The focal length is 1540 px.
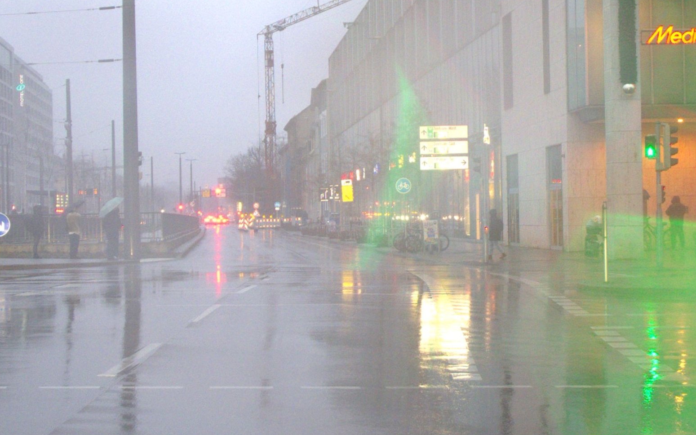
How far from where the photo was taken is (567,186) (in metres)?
56.1

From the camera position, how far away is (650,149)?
4471 centimetres

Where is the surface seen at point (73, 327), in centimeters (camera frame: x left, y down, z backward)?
(696, 278, -3896)

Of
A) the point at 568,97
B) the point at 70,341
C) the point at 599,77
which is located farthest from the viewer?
the point at 568,97

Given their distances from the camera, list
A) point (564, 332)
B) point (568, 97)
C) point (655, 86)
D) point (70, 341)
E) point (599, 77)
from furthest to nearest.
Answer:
point (564, 332)
point (568, 97)
point (599, 77)
point (655, 86)
point (70, 341)

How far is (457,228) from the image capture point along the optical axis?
185ft

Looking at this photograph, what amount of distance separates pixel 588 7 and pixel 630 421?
13.4 meters

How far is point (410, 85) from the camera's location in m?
56.4

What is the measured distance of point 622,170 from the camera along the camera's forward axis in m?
45.1

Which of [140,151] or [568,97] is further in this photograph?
[568,97]

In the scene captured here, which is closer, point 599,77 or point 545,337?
point 599,77

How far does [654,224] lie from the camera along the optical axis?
1759 inches

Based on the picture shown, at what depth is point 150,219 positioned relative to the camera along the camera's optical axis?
1775 inches

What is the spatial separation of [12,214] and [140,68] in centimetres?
808

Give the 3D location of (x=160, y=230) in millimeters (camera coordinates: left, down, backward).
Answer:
(6370, 430, -52200)

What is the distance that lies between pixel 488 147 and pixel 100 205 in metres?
20.7

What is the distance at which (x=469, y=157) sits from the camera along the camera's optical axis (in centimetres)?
5633

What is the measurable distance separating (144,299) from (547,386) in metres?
17.3

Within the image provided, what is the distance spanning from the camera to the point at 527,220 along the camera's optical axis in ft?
184

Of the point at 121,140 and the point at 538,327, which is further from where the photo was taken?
the point at 538,327

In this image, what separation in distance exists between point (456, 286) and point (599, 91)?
1126 centimetres

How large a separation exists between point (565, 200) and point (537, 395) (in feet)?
23.9

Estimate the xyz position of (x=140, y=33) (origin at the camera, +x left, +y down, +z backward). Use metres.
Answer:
(6.06, -5.33, -44.92)
